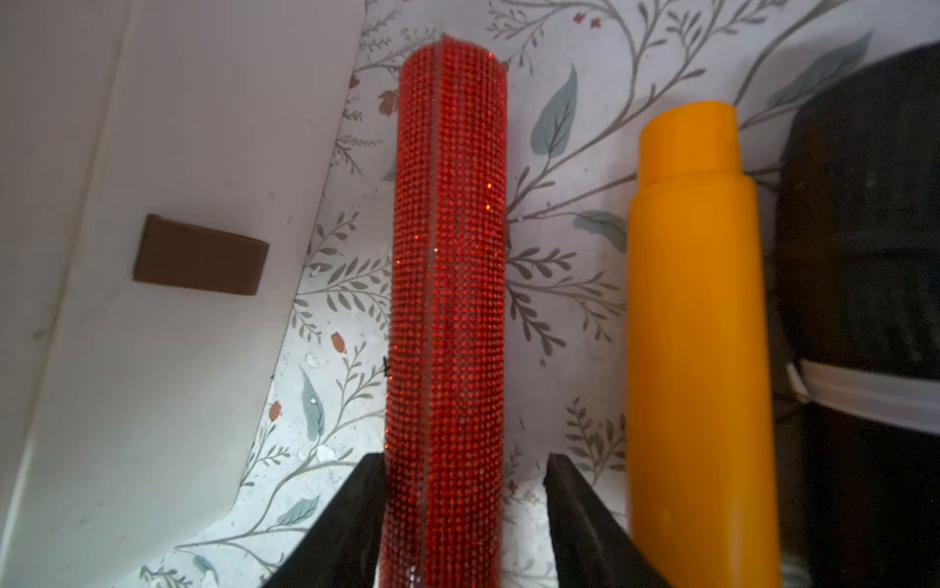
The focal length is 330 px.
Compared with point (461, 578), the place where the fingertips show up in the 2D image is higher.
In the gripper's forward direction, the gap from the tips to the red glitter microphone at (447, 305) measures 0.02m.
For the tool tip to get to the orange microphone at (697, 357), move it 0.06m to the right, 0.04m up and 0.00m forward.
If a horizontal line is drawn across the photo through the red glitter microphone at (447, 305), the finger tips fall below it.
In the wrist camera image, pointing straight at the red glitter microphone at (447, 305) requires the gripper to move up.
